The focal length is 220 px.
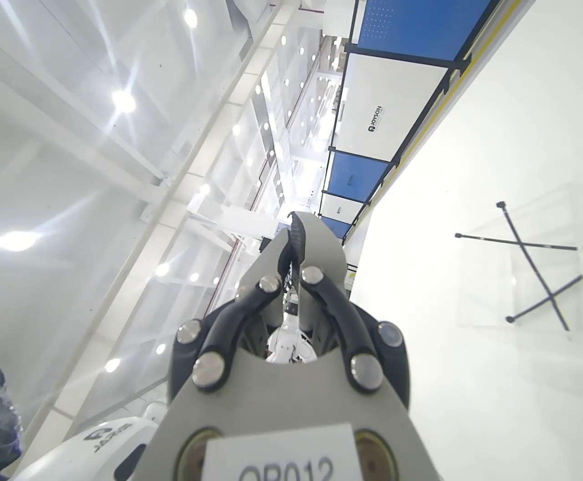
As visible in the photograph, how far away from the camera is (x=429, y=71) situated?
2.031m

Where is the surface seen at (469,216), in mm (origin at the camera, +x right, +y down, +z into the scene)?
(235, -19, 276)

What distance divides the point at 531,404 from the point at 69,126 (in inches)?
162.78

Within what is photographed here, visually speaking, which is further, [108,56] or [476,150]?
[108,56]

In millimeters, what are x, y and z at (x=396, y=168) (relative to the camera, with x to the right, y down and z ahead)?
(1601, -972, 3209)

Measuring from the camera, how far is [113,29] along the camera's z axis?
268.9cm

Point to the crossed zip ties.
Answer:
[521,243]

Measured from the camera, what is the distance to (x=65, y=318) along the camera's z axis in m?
3.054

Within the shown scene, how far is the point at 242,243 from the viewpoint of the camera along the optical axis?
21.101ft

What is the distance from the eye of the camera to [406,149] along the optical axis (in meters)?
2.931

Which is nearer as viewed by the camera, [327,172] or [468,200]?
[468,200]

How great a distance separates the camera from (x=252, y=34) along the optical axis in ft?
15.868

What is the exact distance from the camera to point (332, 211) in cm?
521.5

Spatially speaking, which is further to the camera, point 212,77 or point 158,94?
point 212,77

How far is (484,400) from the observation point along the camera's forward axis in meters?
0.176

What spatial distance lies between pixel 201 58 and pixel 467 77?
445.6 centimetres

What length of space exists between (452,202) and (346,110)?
111.46 inches

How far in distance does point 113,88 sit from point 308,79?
5210 mm
